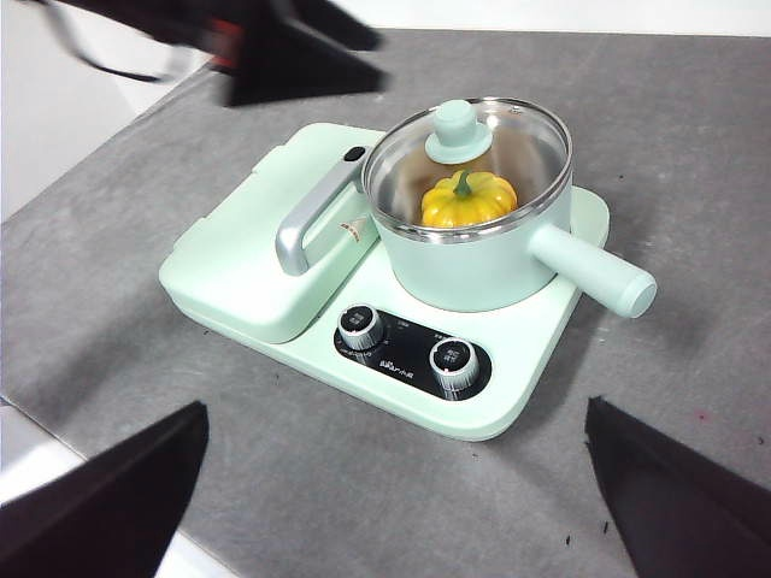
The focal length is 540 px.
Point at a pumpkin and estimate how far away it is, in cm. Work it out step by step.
Position in the image: (470, 198)
Endpoints: (423, 198), (516, 198)
Span in pixels = 516 - 423 = 93 px
Physical span ≈ 7.6 cm
Depth = focal length × physical span / span in pixels = 540 × 7.6 / 93 = 44.1 cm
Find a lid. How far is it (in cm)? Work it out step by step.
Position in the image: (512, 139)
Endpoints: (369, 196), (570, 139)
Span in pixels = √((570 - 369)² + (196 - 139)²) = 209 px
Physical span ≈ 15.3 cm
Depth = focal length × physical span / span in pixels = 540 × 15.3 / 209 = 39.5 cm
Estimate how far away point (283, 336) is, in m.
0.445
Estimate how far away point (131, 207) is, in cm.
75.2
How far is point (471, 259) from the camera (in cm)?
37.9
